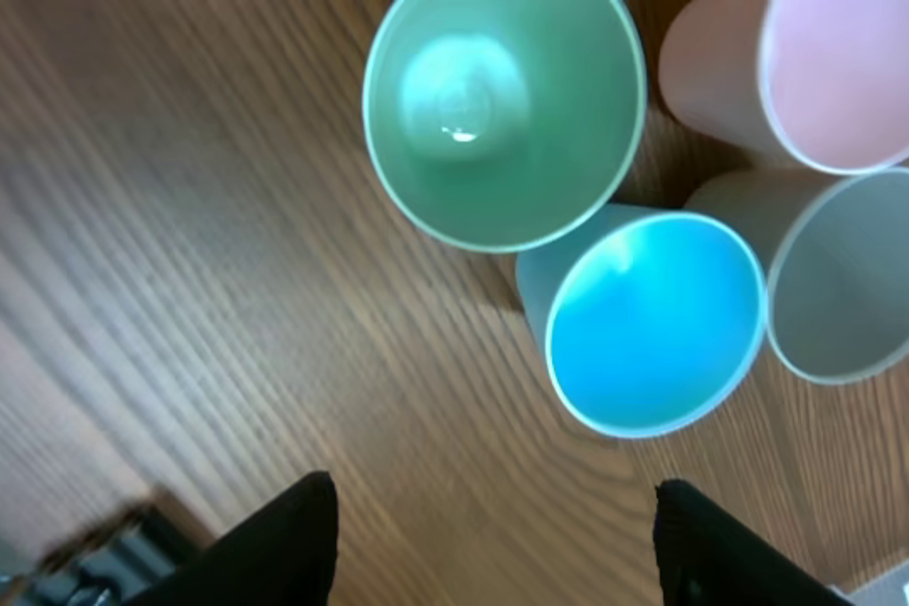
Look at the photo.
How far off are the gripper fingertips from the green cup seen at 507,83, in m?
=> Estimated at 0.171 m.
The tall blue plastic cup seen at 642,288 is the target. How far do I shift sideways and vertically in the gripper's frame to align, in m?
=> It's 0.064 m to the right and 0.030 m down in the gripper's frame.
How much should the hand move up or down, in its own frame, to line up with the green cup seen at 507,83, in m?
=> The up/down offset of the green cup seen at 507,83 from the tool axis, in the gripper's own frame, is 0.056 m up.
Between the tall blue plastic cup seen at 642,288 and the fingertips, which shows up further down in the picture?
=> The fingertips are further down in the picture.
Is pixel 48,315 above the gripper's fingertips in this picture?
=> Yes.
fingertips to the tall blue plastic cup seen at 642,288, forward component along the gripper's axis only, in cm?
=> 15.5 cm along the approach axis.
